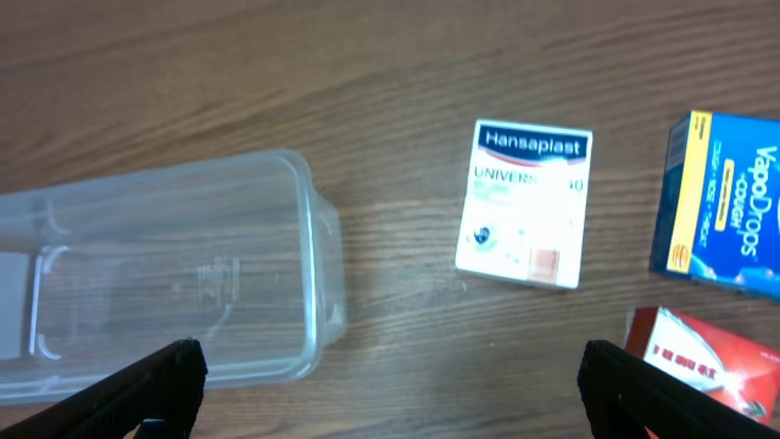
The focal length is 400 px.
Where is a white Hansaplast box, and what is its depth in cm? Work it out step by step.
Location: (529, 165)
Opposite edges: (515, 280), (533, 125)
Size in the image = sqrt((533 - 515)^2 + (280 - 125)^2) = 156 px
Real size ≈ 10.9 cm
Depth = focal length * real size / size in the image = 400 * 10.9 / 156 = 27.9 cm
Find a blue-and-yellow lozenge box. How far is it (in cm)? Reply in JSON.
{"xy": [716, 243], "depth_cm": 24.9}
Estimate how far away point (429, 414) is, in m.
0.285
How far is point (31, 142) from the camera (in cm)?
40.2
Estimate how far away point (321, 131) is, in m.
0.346
